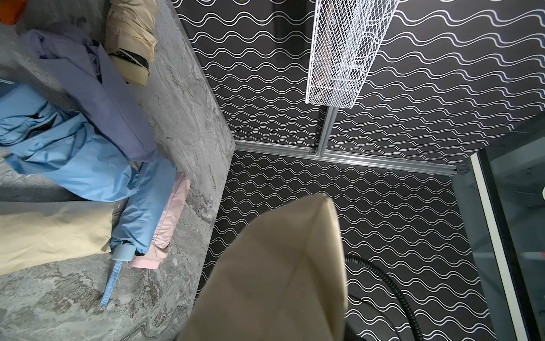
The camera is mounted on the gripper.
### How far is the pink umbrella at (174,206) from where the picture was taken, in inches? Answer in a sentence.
The camera sees the pink umbrella at (174,206) at a depth of 16.1 in.

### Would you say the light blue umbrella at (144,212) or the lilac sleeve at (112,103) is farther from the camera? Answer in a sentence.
Of the light blue umbrella at (144,212) and the lilac sleeve at (112,103), the one sitting further away is the light blue umbrella.

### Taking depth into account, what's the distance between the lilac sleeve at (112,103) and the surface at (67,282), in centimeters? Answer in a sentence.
In the real scene, the lilac sleeve at (112,103) and the surface at (67,282) are separated by 24.7 cm, point to point.

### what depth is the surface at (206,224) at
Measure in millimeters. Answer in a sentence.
Measured from the camera, the surface at (206,224) is 697 mm away.

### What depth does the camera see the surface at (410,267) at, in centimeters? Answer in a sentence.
The camera is separated from the surface at (410,267) by 66.4 cm.

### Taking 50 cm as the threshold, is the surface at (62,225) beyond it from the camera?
No

